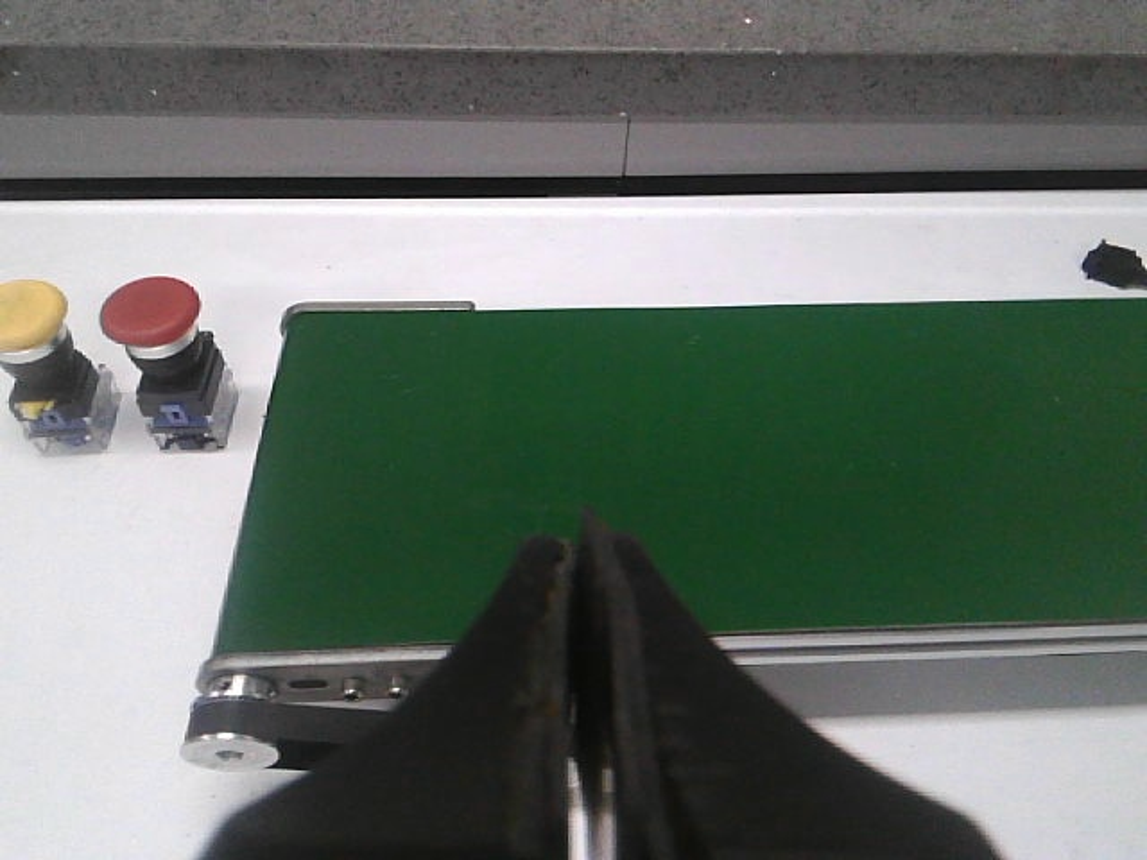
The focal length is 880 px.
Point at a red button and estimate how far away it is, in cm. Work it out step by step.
Position in the image: (149, 312)
Edges: (101, 311), (198, 311)
Apparent span = 198 - 101 = 97 px
True span: about 3.7 cm
Distance = focal length * true span / apparent span = 880 * 3.7 / 97 = 33.6 cm
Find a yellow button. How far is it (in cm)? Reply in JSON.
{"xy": [33, 309], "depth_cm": 35.3}
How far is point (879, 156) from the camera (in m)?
0.536
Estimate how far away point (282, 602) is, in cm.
28.1
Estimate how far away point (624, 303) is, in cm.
47.7
